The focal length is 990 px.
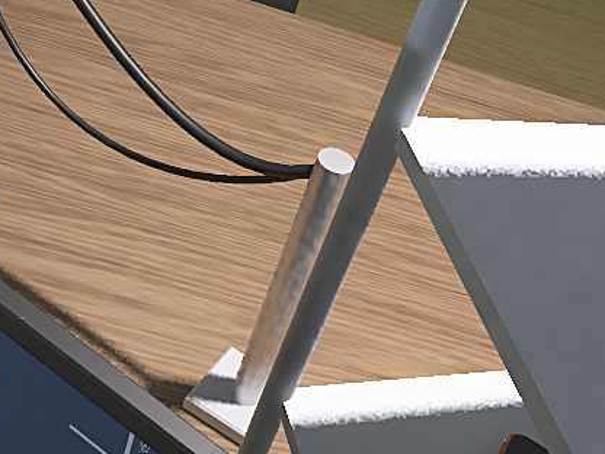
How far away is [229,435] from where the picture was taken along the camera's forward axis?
0.738 m

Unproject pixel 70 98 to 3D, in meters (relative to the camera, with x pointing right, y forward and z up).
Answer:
(-0.226, 0.973, 0.126)

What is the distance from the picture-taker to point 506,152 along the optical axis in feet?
1.348

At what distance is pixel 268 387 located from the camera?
1.722ft

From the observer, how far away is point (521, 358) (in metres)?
0.326

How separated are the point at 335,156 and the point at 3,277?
329mm

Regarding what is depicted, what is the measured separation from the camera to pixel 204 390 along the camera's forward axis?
747mm

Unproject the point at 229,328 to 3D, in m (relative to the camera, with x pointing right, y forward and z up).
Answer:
(-0.060, 0.817, -0.083)

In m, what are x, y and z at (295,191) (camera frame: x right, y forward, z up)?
(-0.006, 0.965, 0.035)

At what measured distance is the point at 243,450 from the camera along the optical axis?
0.562 meters

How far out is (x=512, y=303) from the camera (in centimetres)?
34.4

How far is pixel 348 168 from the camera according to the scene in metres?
0.598

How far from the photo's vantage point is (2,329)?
292 mm
